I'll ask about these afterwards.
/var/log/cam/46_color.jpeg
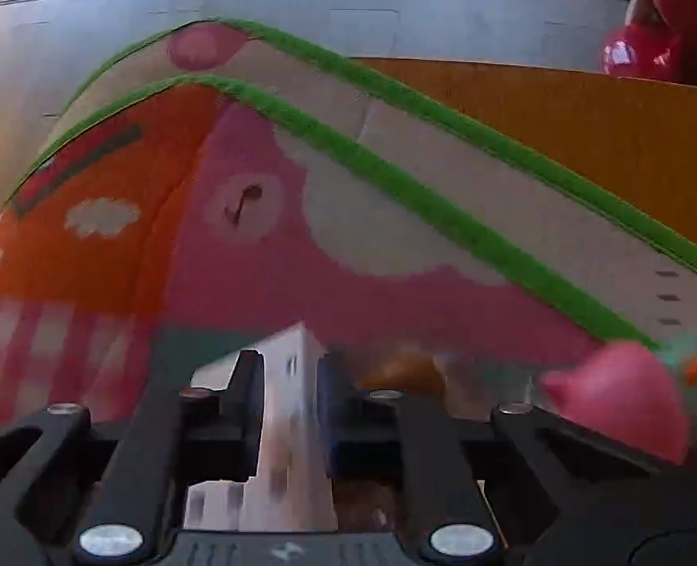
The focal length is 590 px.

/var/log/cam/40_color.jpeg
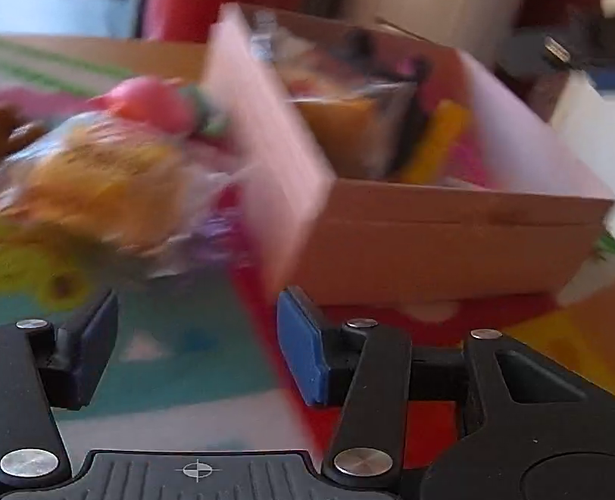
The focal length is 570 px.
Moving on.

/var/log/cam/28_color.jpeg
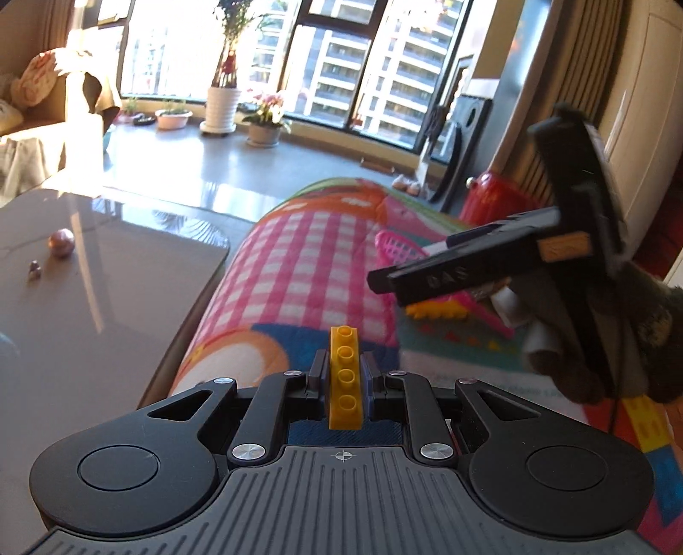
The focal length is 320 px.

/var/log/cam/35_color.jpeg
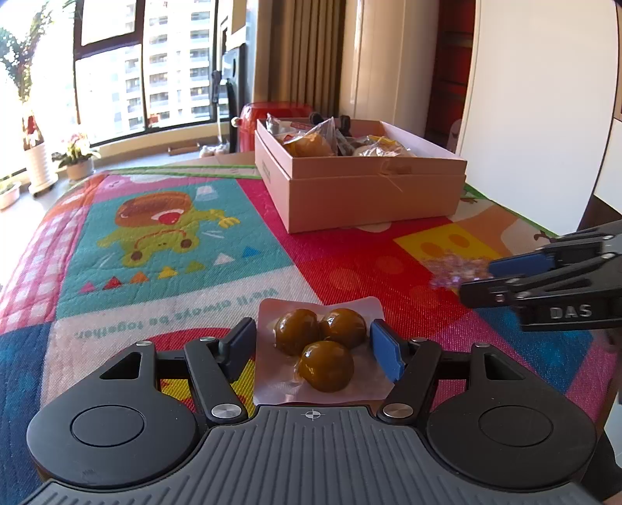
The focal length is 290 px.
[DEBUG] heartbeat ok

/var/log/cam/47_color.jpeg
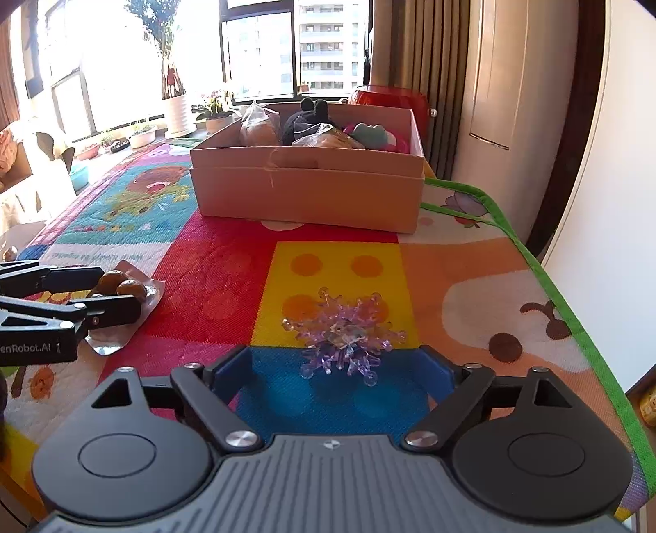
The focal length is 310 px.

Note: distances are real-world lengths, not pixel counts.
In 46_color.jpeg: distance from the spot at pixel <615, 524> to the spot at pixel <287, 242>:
18.2 cm.
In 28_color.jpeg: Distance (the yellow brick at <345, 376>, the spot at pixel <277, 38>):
302.6 cm.
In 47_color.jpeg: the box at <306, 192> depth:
23.4 cm.
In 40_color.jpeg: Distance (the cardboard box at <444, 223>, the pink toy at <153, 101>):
16.4 cm.
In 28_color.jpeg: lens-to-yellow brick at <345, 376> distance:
12.0 cm.
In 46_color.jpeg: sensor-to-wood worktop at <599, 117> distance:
24.3 cm.
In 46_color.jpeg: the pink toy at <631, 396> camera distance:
16.3 cm.
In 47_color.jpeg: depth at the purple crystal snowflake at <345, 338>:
16.9 cm.
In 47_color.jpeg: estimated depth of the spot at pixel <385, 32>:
77.5 cm.
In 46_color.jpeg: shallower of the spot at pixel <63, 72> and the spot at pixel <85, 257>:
The spot at pixel <85, 257>.
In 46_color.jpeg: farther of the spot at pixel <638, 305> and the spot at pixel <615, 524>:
The spot at pixel <638, 305>.
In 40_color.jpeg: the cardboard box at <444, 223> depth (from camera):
24.5 cm.
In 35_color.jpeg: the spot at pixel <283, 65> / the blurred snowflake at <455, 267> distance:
101.5 cm.
